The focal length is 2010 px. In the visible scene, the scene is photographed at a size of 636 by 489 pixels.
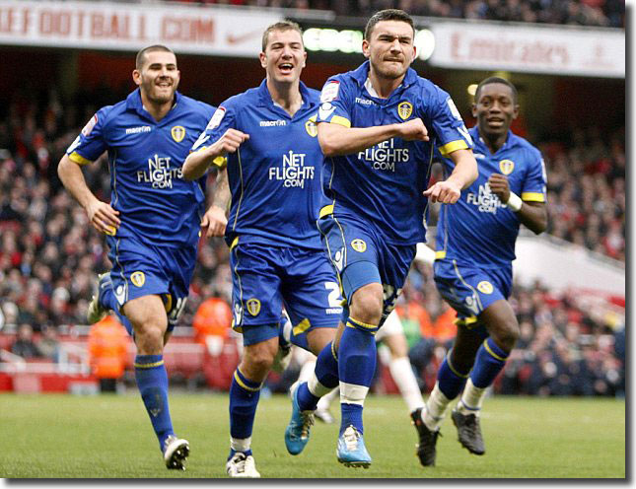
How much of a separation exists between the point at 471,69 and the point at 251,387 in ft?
119

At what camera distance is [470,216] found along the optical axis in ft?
50.8

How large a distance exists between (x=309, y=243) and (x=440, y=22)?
35422 millimetres

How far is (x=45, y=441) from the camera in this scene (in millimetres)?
16656

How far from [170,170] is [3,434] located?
461cm

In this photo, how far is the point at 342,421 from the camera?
11.0m

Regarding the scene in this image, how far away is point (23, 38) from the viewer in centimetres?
4387

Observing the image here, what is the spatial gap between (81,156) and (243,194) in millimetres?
1770

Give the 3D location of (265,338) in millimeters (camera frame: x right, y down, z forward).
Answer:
(-331, 596, 12722)

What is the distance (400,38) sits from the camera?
11.4m

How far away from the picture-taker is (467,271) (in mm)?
15242

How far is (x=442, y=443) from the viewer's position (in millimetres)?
18346

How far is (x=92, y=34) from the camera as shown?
44.8 metres

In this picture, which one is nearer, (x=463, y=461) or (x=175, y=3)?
(x=463, y=461)

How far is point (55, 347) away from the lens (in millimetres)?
33601

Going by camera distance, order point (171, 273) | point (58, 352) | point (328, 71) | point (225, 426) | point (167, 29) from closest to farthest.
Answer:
1. point (171, 273)
2. point (225, 426)
3. point (58, 352)
4. point (167, 29)
5. point (328, 71)

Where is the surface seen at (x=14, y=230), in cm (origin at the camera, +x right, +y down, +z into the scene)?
(-579, -27, 3832)

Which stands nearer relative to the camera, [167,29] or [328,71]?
[167,29]

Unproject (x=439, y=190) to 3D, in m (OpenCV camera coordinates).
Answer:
(0.64, -0.28, 10.57)

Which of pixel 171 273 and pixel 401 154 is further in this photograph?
pixel 171 273

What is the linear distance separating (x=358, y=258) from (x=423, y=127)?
95cm

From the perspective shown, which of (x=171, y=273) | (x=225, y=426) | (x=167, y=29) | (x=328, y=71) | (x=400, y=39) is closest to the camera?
(x=400, y=39)

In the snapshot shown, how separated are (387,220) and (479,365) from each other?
3651 mm
